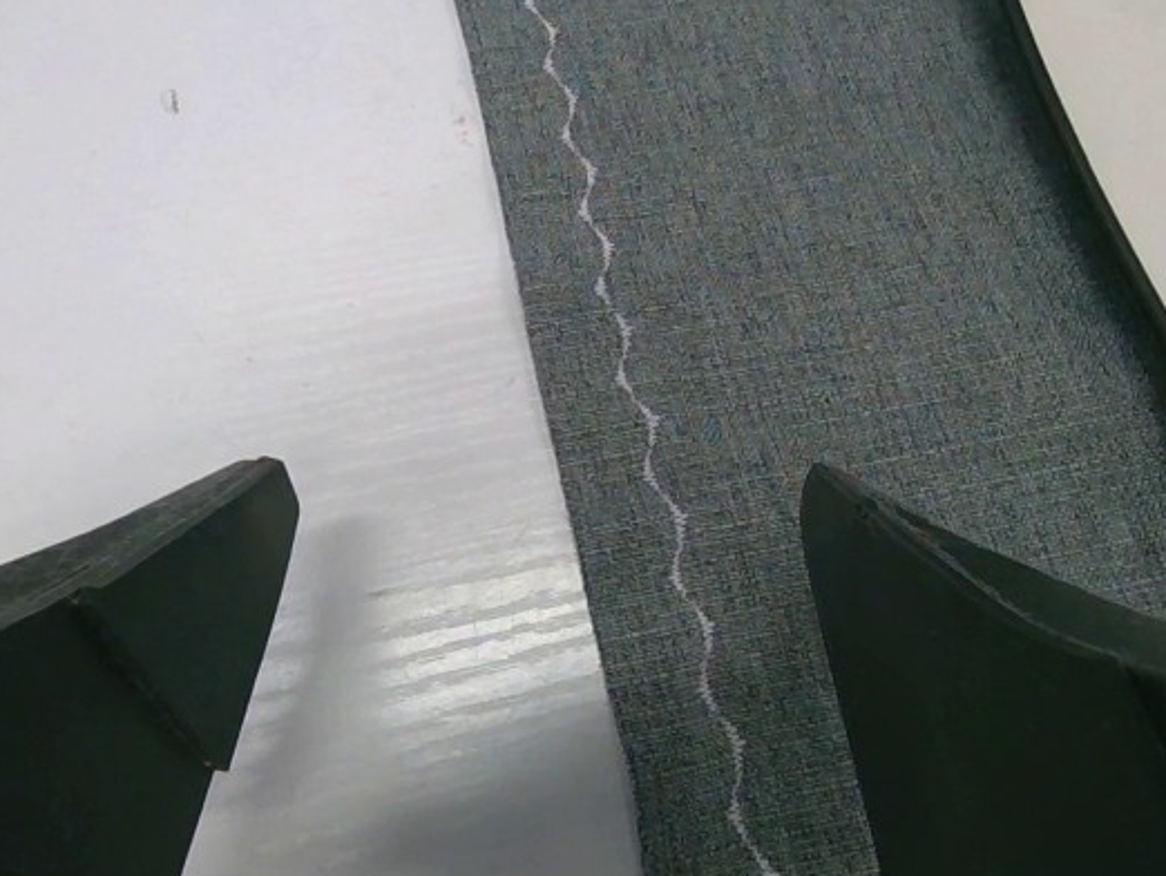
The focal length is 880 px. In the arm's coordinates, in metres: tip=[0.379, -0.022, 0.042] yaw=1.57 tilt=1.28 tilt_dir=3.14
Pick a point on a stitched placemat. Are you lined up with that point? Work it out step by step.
Stitched placemat: at (807, 237)
Spot straight below the gripper: (545, 522)
Gap right in the picture ≈ 0.060 m
Gap up in the picture ≈ 0.068 m
Picture right, in the arm's axes = (cos(yaw), sin(yaw)) = (cos(1.57), sin(1.57)) = (0.001, 1.000)
Picture up, in the arm's axes = (-sin(yaw), cos(yaw)) = (-1.000, 0.001)
Move = gap right * picture right + gap up * picture up = 0.060 * (0.001, 1.000) + 0.068 * (-1.000, 0.001) = (-0.068, 0.060) m
Goal = tip + move = (0.379, -0.022) + (-0.068, 0.060) = (0.311, 0.038) m
Length of the move = sqrt((-0.068)^2 + 0.060^2) = 0.091 m
Lined up (within 0.02 m)? 0.091 >= 0.02, so no
